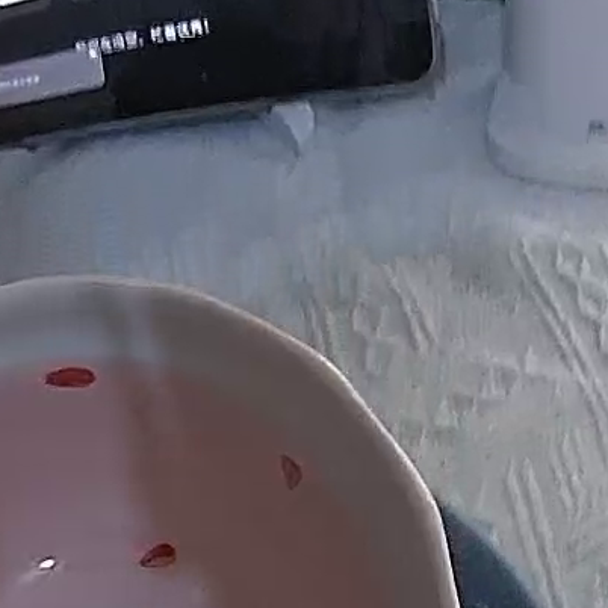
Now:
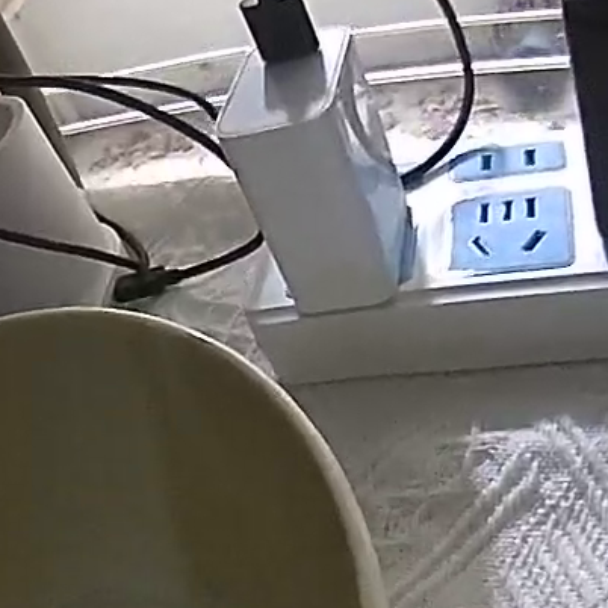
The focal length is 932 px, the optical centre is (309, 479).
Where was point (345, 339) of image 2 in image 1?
out of view
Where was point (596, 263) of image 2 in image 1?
out of view
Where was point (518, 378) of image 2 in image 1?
out of view
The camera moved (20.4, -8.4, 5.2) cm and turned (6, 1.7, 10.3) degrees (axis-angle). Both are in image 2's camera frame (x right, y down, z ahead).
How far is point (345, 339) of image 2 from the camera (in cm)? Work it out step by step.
Same point in image 1: out of view, so can't triangulate
Depth by eye ≈ 23.5 cm
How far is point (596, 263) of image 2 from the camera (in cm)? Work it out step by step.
Same point in image 1: out of view, so can't triangulate
Depth by eye ≈ 21.2 cm
